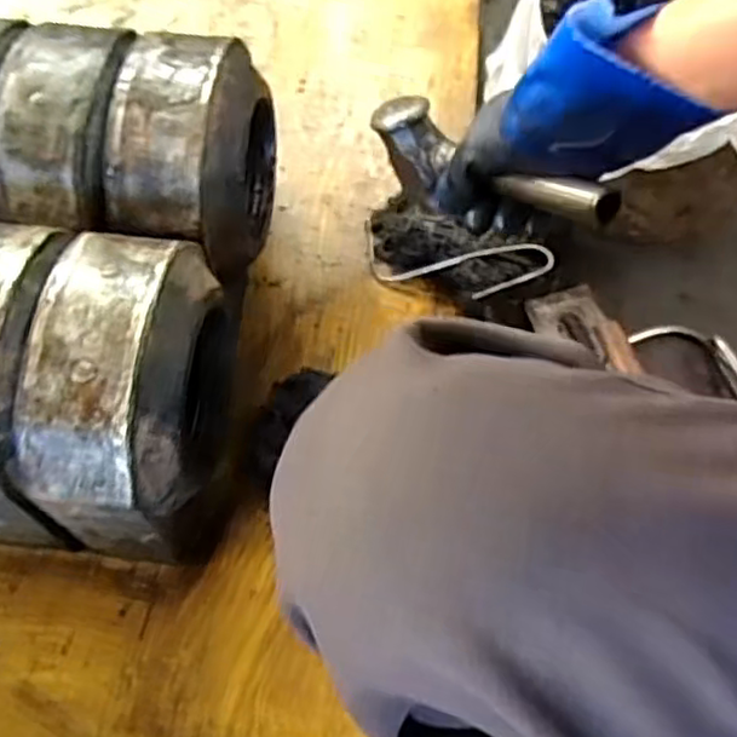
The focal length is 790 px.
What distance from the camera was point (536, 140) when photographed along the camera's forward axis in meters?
0.49

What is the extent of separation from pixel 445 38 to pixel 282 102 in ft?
0.79

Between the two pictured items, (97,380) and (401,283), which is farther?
(401,283)

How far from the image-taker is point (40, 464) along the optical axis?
542 millimetres

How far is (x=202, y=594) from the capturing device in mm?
698

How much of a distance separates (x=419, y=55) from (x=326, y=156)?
0.698 ft

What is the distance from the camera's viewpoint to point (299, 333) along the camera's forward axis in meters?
0.83

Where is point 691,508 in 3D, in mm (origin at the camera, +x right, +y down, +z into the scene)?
(94, 41, 227)

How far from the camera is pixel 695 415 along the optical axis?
26.0 cm

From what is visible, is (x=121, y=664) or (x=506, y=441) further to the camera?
(x=121, y=664)

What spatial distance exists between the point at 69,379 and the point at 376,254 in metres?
0.42

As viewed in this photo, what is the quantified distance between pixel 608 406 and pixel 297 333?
1.974 feet

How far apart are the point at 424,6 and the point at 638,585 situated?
3.340 ft

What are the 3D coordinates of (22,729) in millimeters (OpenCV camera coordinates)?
(-283, 295, 642)

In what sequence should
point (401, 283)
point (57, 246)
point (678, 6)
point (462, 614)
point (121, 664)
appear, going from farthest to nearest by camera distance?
1. point (401, 283)
2. point (121, 664)
3. point (57, 246)
4. point (678, 6)
5. point (462, 614)

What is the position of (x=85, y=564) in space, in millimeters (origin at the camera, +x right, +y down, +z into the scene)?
(-254, 176, 707)

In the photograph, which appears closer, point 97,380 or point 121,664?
point 97,380

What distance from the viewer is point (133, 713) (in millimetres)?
647

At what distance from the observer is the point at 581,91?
44.4cm

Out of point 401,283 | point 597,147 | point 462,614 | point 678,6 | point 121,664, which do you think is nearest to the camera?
point 462,614

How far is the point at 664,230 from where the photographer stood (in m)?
0.88

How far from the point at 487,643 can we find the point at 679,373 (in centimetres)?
66.3

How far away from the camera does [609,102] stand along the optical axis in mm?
445
